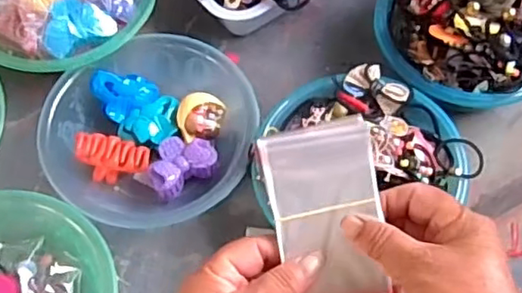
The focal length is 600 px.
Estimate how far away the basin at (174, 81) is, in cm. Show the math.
Edges: (36, 128), (259, 128)
Actual size ≈ 26.1 cm
Apparent size = 259 − 36 = 223 px
Depth = focal length × actual size / apparent size = 600 × 26.1 / 223 = 70.2 cm
